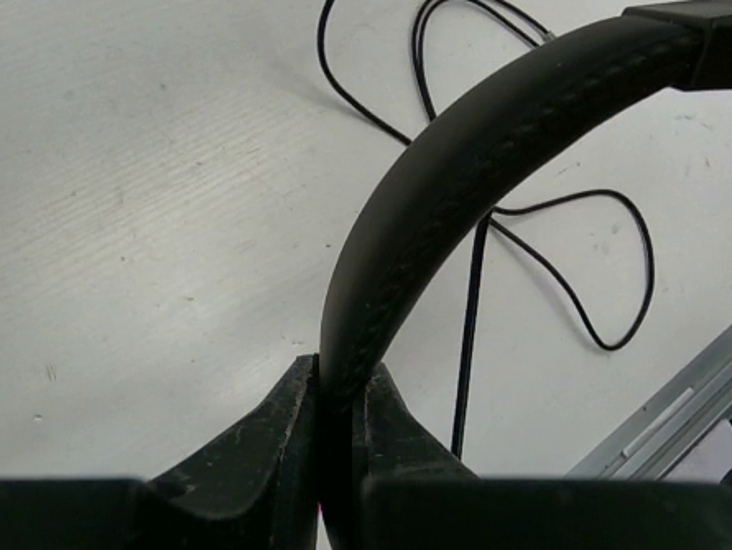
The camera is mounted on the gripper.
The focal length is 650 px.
lens-to-spot at pixel (x=602, y=282) distance - 400 mm
lens-to-spot at pixel (x=213, y=344) distance - 303 mm
lens-to-spot at pixel (x=724, y=389) distance - 436 mm
lens-to-spot at pixel (x=578, y=69) distance - 99 mm
lens-to-spot at pixel (x=645, y=94) distance - 100 mm
lens-to-spot at pixel (x=528, y=22) distance - 392 mm
distance between the spot at pixel (x=189, y=213) and the spot at pixel (x=724, y=389) - 369 mm
depth at the spot at pixel (x=189, y=213) - 303 mm
